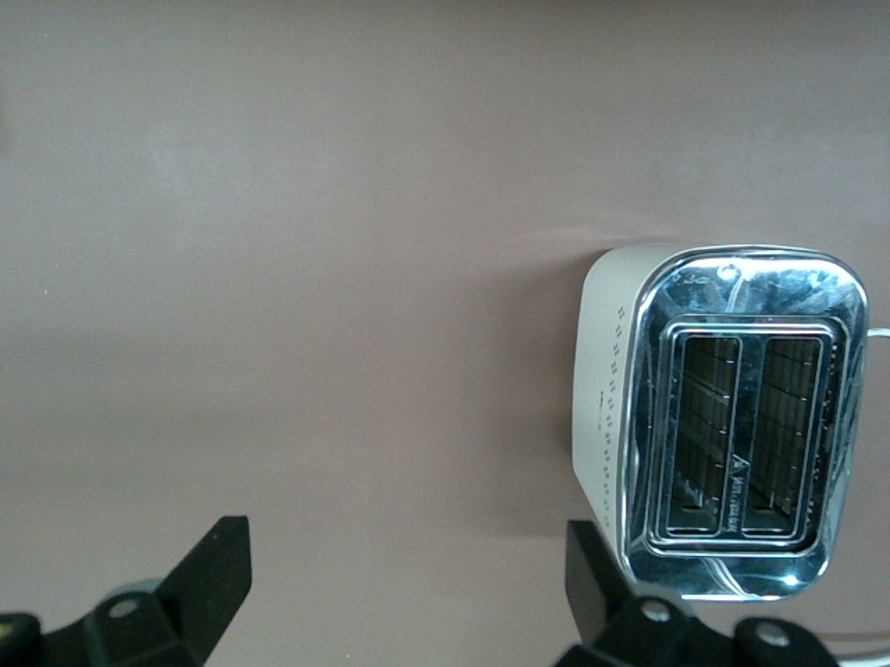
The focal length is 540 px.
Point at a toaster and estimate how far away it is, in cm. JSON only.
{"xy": [721, 355], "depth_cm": 35.6}
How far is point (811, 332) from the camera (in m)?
0.339
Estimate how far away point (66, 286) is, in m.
0.521
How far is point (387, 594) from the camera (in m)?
0.572
